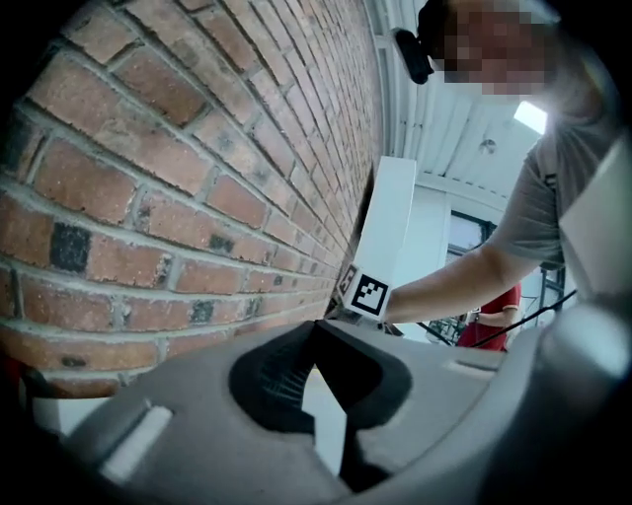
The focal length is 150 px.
closest to lens, point (302, 290) or point (403, 238) = Point (302, 290)
depth reading for point (203, 158) = 13.5 cm
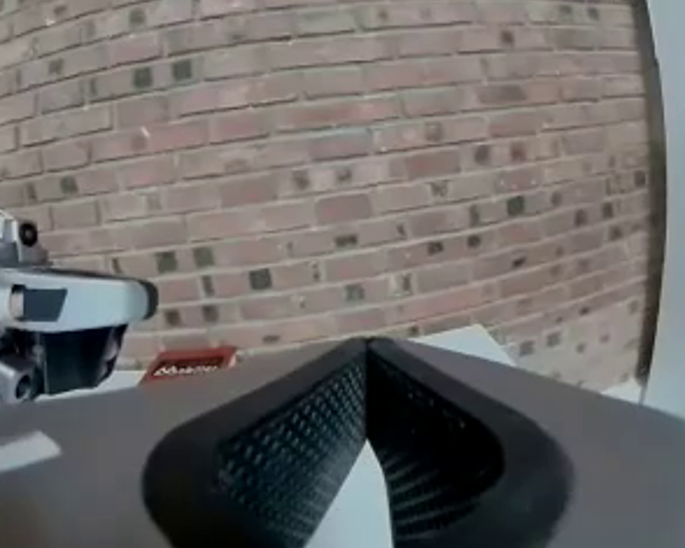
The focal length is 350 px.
closest to lens, point (131, 451) or point (669, 82) = Point (131, 451)
depth reading for point (625, 38) = 54.8 cm
